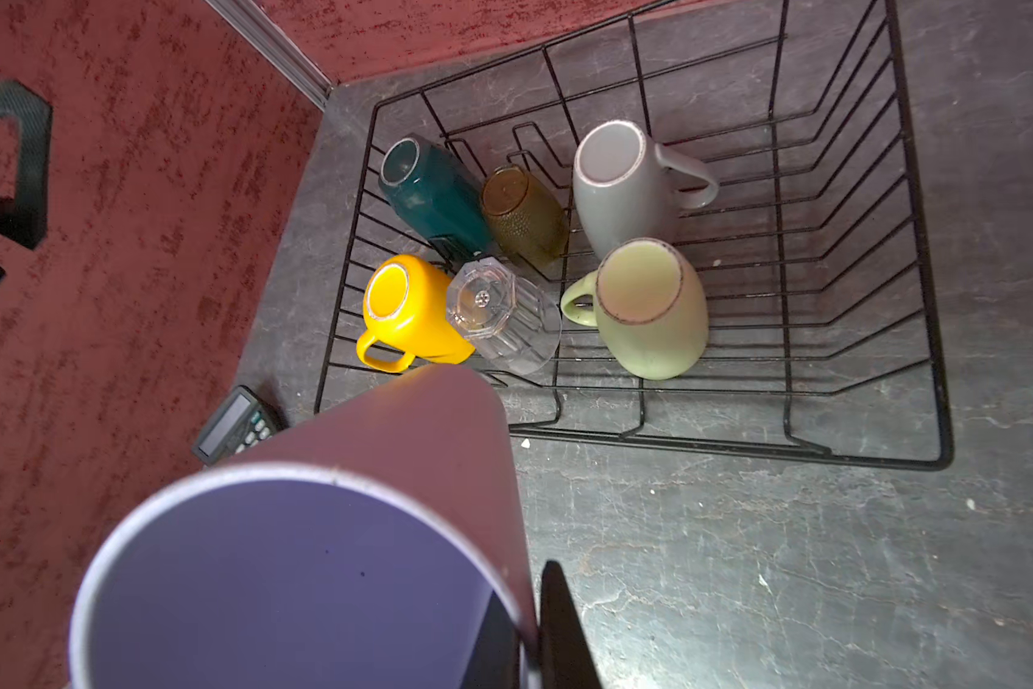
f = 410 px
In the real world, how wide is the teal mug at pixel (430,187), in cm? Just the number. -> 7.5
